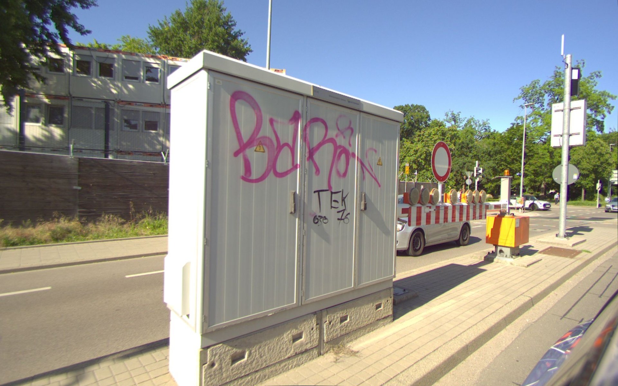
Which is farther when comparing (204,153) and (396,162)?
(396,162)

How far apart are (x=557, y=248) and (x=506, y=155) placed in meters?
45.5

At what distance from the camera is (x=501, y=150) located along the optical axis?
153 feet

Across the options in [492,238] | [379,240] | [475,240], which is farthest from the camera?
[475,240]

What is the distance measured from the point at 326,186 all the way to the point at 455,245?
7681 mm

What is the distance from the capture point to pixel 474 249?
8.35 m

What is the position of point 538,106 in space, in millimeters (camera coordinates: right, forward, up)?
(41810, 57176, 14302)

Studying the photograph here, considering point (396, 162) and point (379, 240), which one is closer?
point (396, 162)

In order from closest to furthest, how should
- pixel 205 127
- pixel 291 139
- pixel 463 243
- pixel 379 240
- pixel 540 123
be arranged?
pixel 205 127 < pixel 291 139 < pixel 379 240 < pixel 463 243 < pixel 540 123

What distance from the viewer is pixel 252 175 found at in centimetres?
222

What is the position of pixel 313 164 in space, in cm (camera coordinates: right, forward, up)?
(7, 257, 19)

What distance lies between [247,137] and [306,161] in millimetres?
570

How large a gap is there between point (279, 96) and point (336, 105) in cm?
61

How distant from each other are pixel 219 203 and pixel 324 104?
1181 millimetres

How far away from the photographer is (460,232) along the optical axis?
884cm

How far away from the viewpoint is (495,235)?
6393 millimetres

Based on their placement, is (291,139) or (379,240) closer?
(291,139)

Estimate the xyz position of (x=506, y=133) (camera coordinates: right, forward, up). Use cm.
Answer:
(3115, 4930, 831)

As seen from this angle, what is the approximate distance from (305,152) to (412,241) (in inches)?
219

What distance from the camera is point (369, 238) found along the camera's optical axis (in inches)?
305

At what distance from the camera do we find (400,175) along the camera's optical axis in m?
3.47

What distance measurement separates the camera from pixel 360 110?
2.92m

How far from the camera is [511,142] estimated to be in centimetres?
4840
